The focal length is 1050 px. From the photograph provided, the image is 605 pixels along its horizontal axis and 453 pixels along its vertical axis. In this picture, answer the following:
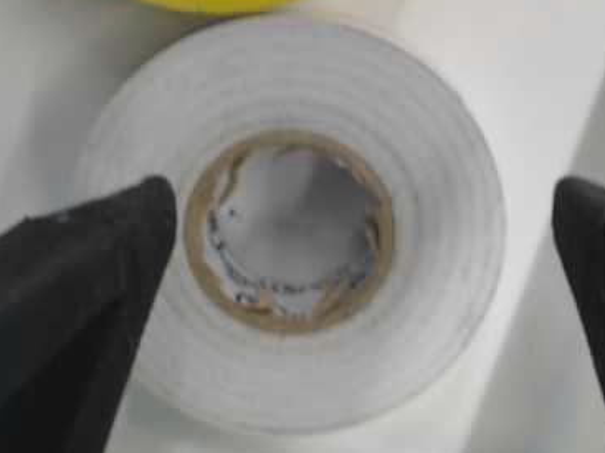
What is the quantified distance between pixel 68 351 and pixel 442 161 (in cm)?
7.5

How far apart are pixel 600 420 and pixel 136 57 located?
0.112m

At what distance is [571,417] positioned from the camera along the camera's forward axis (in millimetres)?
207

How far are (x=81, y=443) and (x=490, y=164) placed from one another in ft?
0.284

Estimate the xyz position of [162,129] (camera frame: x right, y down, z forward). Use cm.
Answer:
(-2.4, -1.7, 18.3)

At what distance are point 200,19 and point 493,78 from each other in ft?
0.185

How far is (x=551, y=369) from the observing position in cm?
20.9

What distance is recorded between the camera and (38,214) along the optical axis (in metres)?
0.207

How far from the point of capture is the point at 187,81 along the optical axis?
0.180m

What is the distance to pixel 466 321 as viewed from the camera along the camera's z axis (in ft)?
0.622

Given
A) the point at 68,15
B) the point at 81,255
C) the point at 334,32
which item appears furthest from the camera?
the point at 68,15

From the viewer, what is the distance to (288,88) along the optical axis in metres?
0.179

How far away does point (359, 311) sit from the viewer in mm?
189

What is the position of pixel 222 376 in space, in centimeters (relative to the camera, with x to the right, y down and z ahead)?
(-1.4, 2.7, 19.1)

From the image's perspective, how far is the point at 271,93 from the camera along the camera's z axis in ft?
0.590

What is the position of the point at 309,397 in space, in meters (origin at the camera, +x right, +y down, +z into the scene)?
(0.001, 0.031, 0.191)

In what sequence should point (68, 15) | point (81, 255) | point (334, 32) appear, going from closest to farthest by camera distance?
1. point (81, 255)
2. point (334, 32)
3. point (68, 15)

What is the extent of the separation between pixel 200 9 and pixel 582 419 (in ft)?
0.350

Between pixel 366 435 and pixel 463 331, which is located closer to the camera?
pixel 463 331

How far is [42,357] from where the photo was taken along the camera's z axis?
0.115 metres

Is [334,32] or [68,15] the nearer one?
[334,32]

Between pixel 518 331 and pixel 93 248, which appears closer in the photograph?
pixel 93 248

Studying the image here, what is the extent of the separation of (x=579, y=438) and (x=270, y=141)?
0.275 feet
